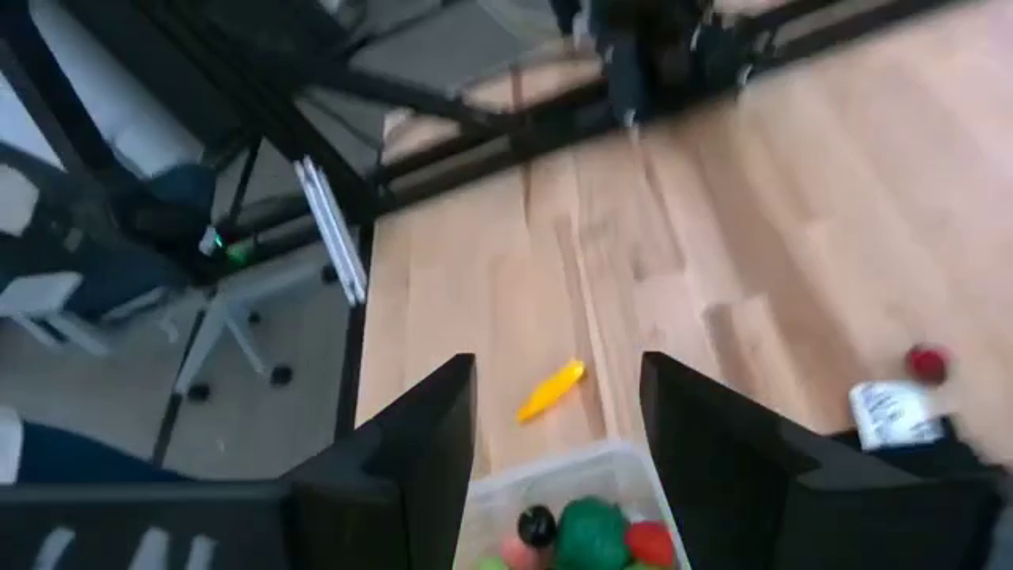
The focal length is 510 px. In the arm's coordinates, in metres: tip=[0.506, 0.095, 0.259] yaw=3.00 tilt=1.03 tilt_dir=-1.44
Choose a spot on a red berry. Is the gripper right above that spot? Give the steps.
Red berry: at (649, 539)
Going straight down, the gripper lands at: (719, 549)
Gap right in the image ≈ -0.032 m
Gap up in the image ≈ 0.002 m
Image right, in the arm's axes = (cos(yaw), sin(yaw)) = (cos(3.00), sin(3.00)) = (-0.990, 0.141)
Image up, in the arm's axes = (-sin(yaw), cos(yaw)) = (-0.141, -0.990)
Move = gap right × image right + gap up × image up = -0.032 × (-0.990, 0.141) + 0.002 × (-0.141, -0.990) = (0.031, -0.006) m
Goal = tip + move = (0.506, 0.095) + (0.031, -0.006) = (0.537, 0.089) m
Distance to move = √(0.031² + (-0.006)²) = 0.032 m
Lined up (within 0.02 m)? 0.032 ≥ 0.02, so no
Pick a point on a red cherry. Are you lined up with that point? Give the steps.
Red cherry: at (926, 357)
Going straight down, the gripper lands at: (719, 549)
Gap right in the image ≈ 0.142 m
Gap up in the image ≈ 0.094 m
Image right, in the arm's axes = (cos(yaw), sin(yaw)) = (cos(3.00), sin(3.00)) = (-0.990, 0.141)
Image up, in the arm's axes = (-sin(yaw), cos(yaw)) = (-0.141, -0.990)
Move = gap right × image right + gap up × image up = 0.142 × (-0.990, 0.141) + 0.094 × (-0.141, -0.990) = (-0.154, -0.073) m
Goal = tip + move = (0.506, 0.095) + (-0.154, -0.073) = (0.352, 0.022) m
Distance to move = √((-0.154)² + (-0.073)²) = 0.170 m
Lined up (within 0.02 m)? 0.170 ≥ 0.02, so no
